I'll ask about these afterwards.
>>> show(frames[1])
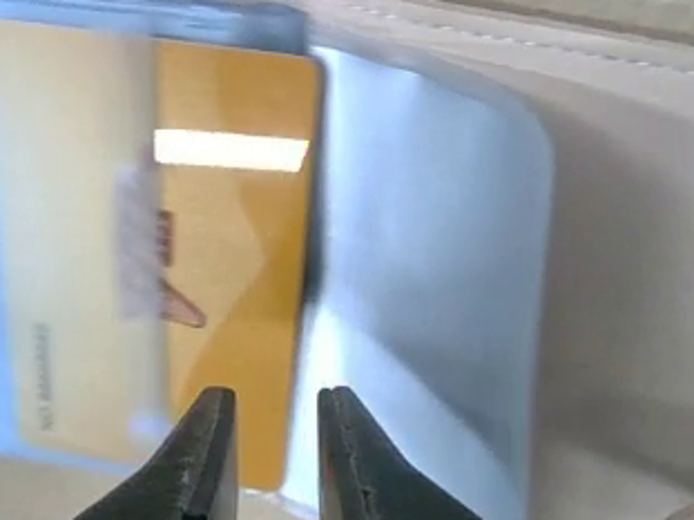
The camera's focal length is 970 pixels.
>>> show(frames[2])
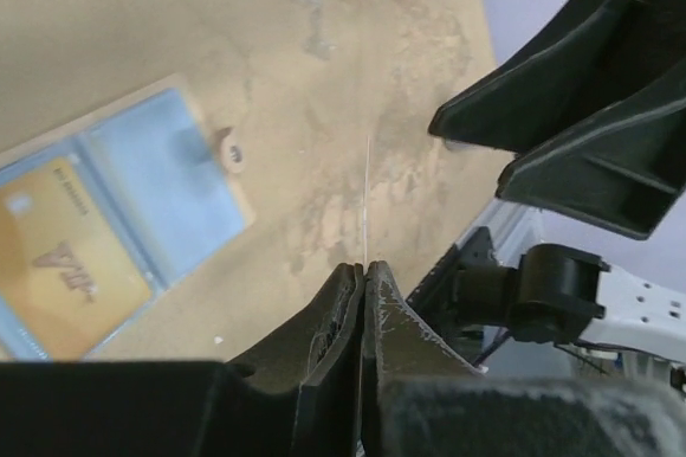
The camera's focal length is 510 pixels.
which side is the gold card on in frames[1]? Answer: left
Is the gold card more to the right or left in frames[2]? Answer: left
